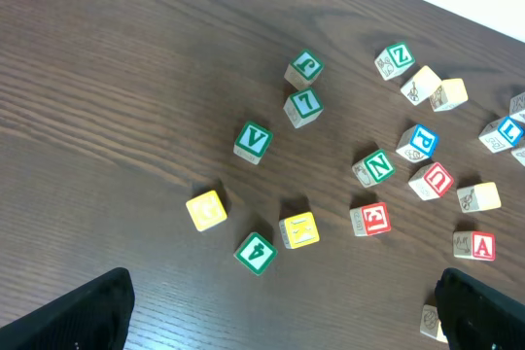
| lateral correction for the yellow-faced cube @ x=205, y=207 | left |
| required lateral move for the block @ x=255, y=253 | left |
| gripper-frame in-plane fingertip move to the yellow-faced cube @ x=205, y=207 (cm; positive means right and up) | (-7.2, -8.7) |
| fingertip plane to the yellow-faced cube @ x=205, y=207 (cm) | 18.5 |
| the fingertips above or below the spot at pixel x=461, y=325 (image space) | above |
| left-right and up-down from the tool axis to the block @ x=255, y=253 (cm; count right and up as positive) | (-2.5, -12.7) |
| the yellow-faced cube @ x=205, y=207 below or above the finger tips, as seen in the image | above |
